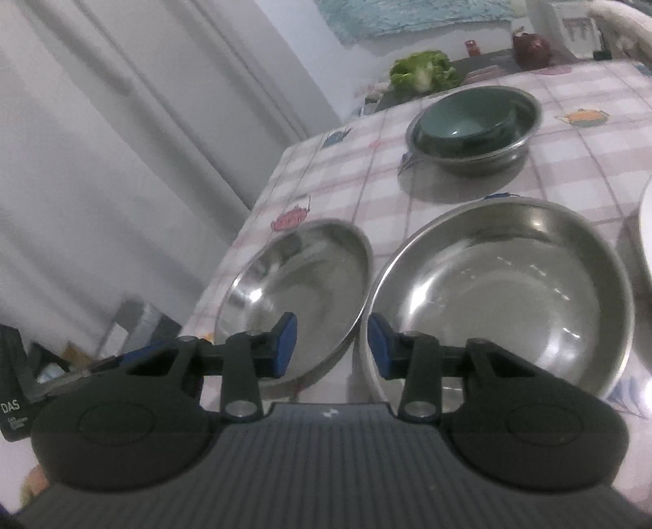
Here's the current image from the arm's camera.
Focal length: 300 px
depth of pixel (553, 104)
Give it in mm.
304

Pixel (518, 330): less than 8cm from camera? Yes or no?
no

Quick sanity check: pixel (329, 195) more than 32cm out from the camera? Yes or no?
yes

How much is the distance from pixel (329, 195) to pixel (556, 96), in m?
0.384

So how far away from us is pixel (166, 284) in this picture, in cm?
119.9

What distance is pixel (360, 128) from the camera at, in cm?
54.9

